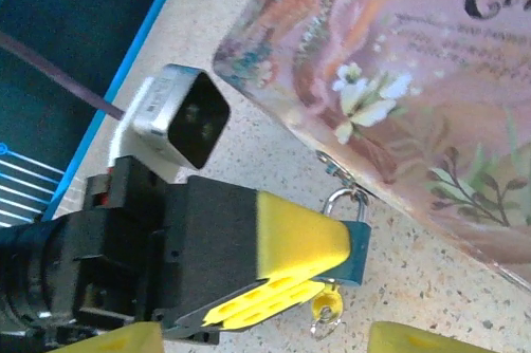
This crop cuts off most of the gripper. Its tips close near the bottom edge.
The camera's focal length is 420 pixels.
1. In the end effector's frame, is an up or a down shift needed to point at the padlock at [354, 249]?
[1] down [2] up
1
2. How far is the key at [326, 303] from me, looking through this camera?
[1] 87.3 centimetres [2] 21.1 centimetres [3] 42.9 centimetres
2
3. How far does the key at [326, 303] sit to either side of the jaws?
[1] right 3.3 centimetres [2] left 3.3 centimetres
1
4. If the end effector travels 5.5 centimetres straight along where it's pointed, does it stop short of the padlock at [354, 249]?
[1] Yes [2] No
1
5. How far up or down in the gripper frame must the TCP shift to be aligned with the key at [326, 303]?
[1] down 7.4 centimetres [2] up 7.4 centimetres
1
